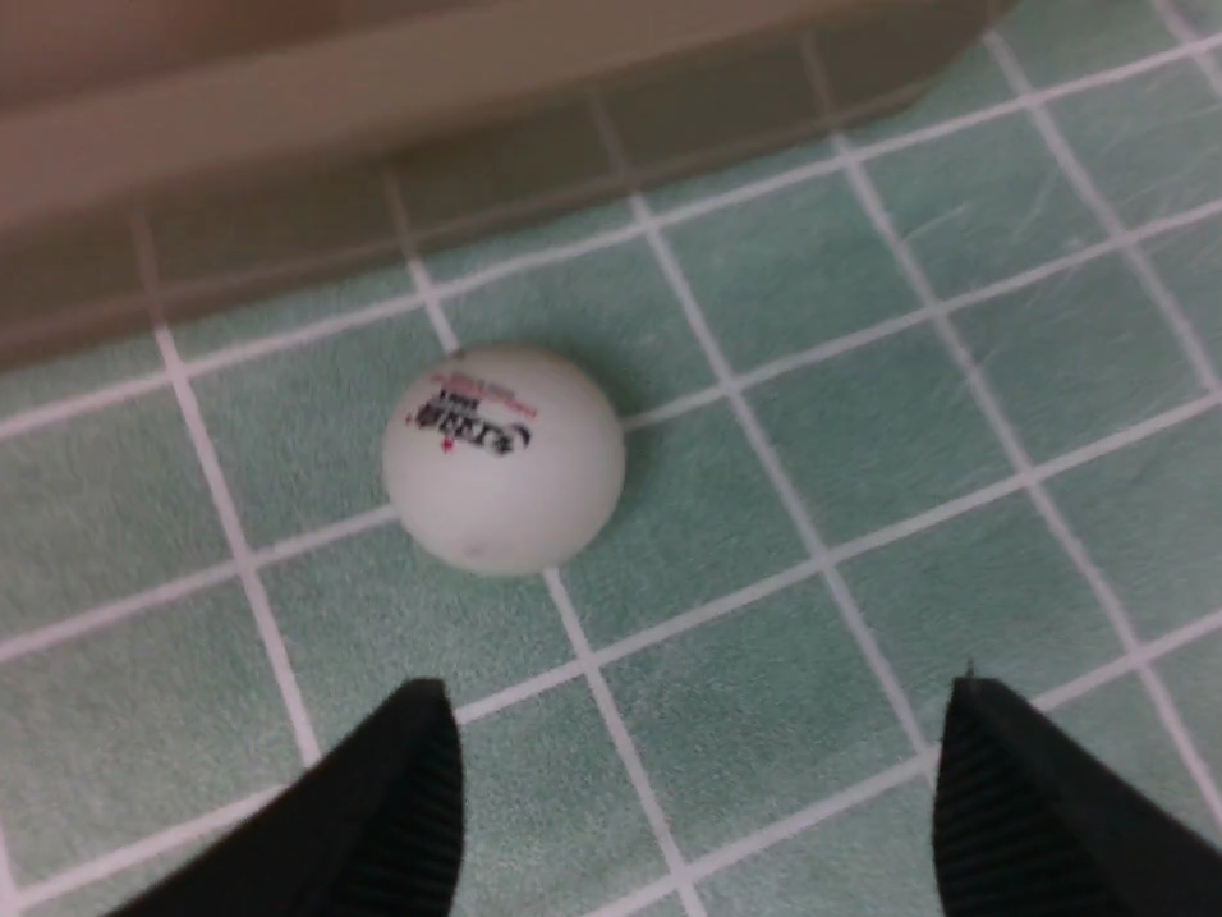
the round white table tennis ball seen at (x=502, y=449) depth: 7.0 inches
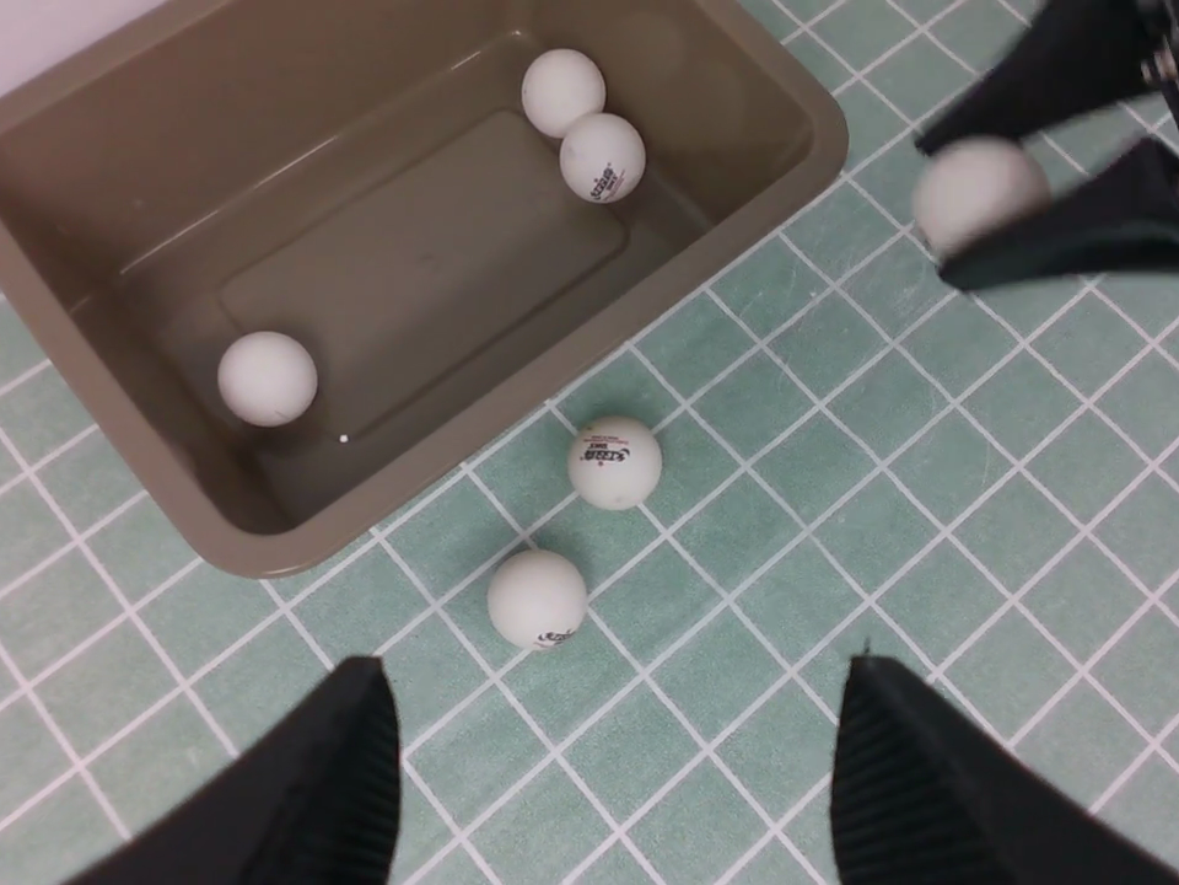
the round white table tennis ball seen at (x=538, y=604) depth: 17.0 inches
